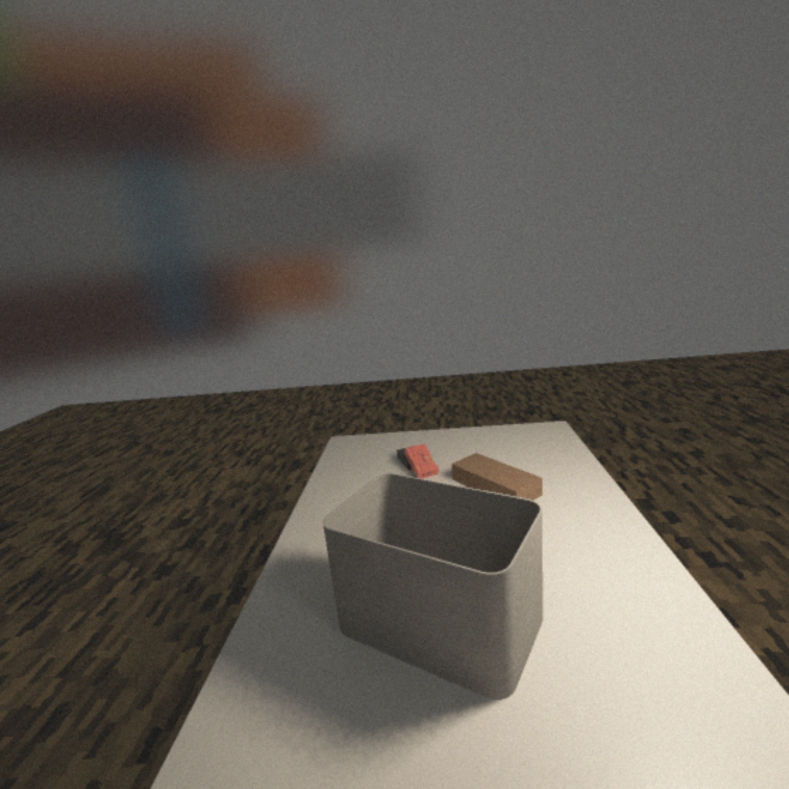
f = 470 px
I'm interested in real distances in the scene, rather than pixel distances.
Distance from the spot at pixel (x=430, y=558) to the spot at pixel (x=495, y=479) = 52.8cm
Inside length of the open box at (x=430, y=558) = 28.8cm
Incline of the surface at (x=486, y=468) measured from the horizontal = 0°
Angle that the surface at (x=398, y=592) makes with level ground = 90°
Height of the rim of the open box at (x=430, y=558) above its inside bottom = 19.3cm
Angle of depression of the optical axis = 17°
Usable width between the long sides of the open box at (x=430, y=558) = 18.3cm
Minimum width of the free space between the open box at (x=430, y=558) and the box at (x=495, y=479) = 27.2cm
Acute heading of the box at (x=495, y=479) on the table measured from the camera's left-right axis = 54°
